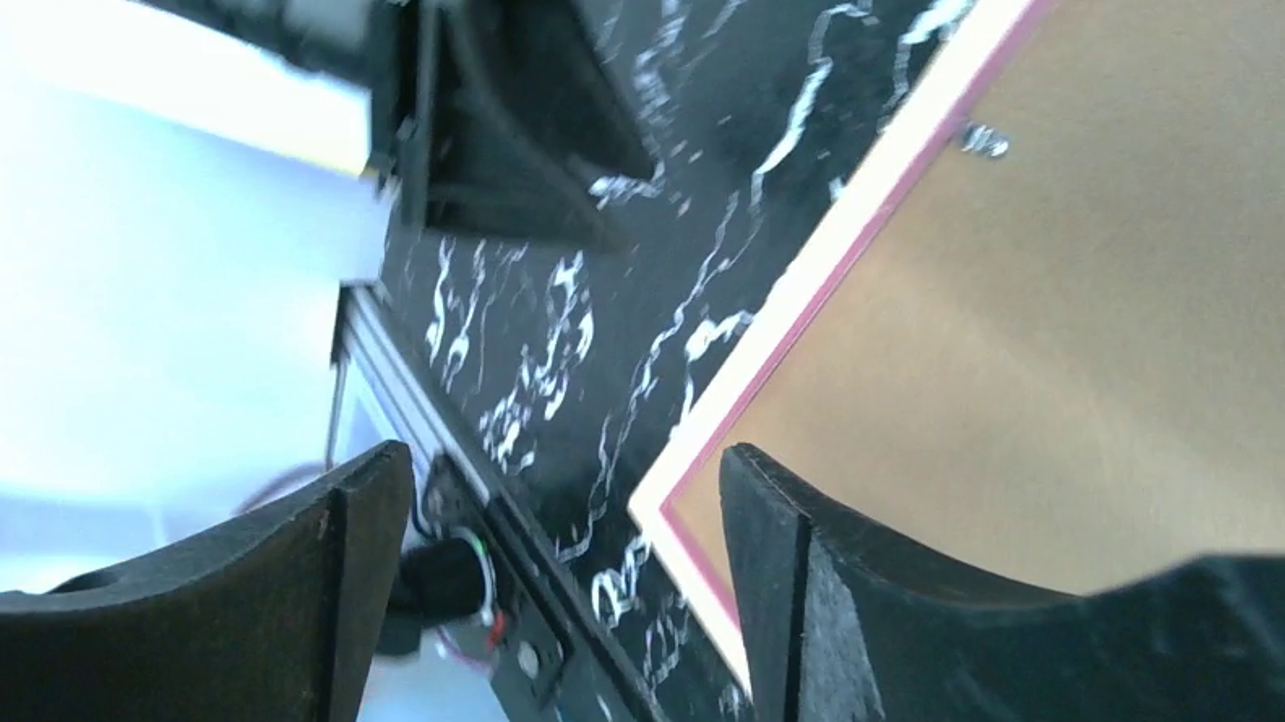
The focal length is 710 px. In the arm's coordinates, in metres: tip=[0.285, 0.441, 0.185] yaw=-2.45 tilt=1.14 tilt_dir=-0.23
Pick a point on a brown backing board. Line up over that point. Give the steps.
Brown backing board: pixel (1019, 396)
Where the gripper would land: (927, 404)
Offset right in the image ≈ 0.029 m
Offset up in the image ≈ 0.005 m
Image right, in the arm's axes = (cos(yaw), sin(yaw)) = (cos(-2.45), sin(-2.45)) = (-0.770, -0.638)
Image up, in the arm's axes = (-sin(yaw), cos(yaw)) = (0.638, -0.770)
Move = offset right × image right + offset up × image up = 0.029 × (-0.770, -0.638) + 0.005 × (0.638, -0.770) = (-0.019, -0.022) m
New position = tip + move = (0.285, 0.441) + (-0.019, -0.022) = (0.266, 0.419) m
Length of the move = √((-0.019)² + (-0.022)²) = 0.029 m
Lined up to begin with (within 0.02 m)? 0.029 ≥ 0.02, so no
